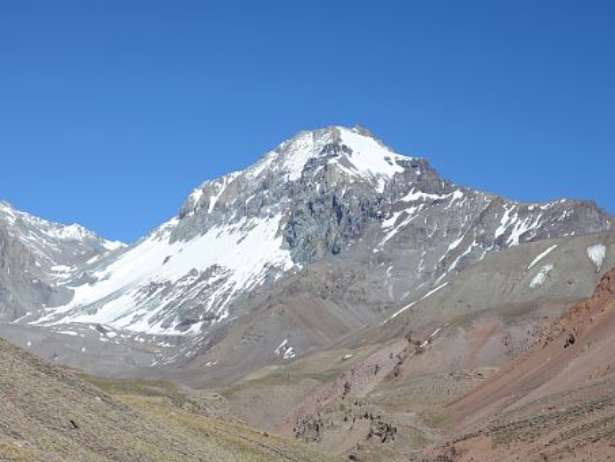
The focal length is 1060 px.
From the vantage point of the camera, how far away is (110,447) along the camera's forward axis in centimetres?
4459

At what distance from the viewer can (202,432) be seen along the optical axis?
6285 cm

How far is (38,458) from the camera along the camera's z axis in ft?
115

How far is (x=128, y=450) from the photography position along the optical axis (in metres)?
45.7

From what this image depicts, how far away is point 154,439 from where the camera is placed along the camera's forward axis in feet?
169

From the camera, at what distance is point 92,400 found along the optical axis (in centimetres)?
5064

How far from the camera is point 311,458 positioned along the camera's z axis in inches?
2846
